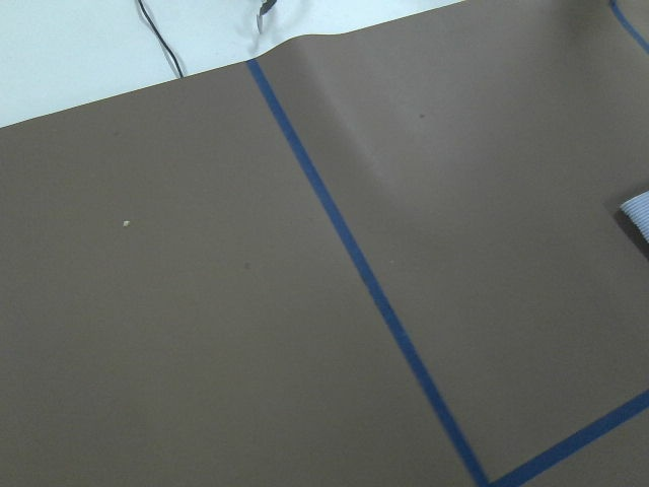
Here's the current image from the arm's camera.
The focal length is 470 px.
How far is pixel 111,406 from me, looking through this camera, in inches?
12.1 in
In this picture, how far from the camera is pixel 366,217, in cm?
38.0 cm
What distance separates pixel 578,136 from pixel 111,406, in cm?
44.4 cm
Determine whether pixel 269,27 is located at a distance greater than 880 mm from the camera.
No
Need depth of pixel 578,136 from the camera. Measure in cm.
43.3 cm
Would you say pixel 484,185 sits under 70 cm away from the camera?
Yes
